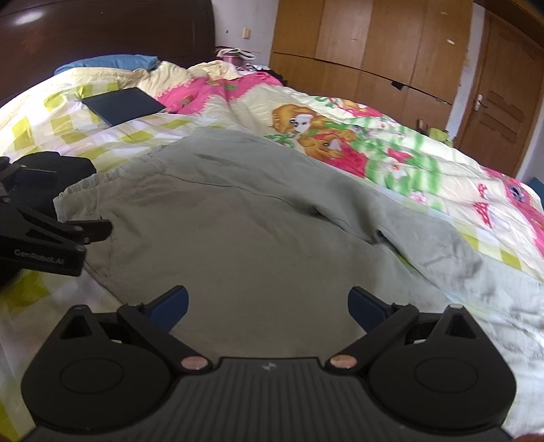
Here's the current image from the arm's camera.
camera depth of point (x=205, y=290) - 215 millimeters
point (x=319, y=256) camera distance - 258 millimeters
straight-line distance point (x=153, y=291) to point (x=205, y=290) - 47 millimeters
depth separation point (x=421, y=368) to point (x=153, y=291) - 156 millimeters
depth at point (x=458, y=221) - 384 millimeters
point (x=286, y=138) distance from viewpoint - 588 millimeters
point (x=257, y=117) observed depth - 719 millimeters
